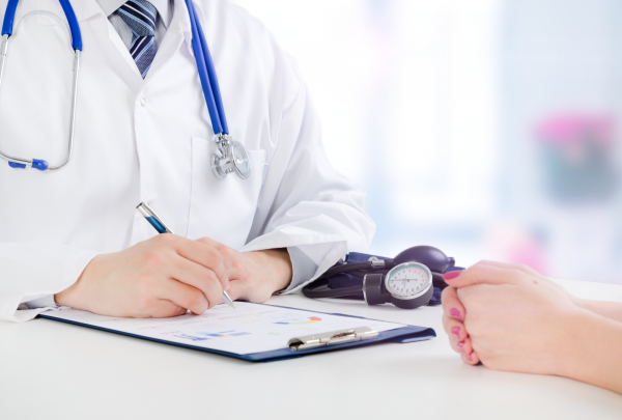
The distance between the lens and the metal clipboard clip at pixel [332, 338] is 19.3 inches.
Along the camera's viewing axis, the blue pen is 24.5 inches out.
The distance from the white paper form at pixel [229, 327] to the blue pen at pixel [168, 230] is 5.0 inches.
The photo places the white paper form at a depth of 21.3 inches.
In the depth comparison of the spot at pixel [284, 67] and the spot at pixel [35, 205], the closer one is the spot at pixel [35, 205].
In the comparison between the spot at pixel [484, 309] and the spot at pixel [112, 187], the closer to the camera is the spot at pixel [484, 309].
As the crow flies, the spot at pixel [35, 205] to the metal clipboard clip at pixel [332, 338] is 13.9 inches.
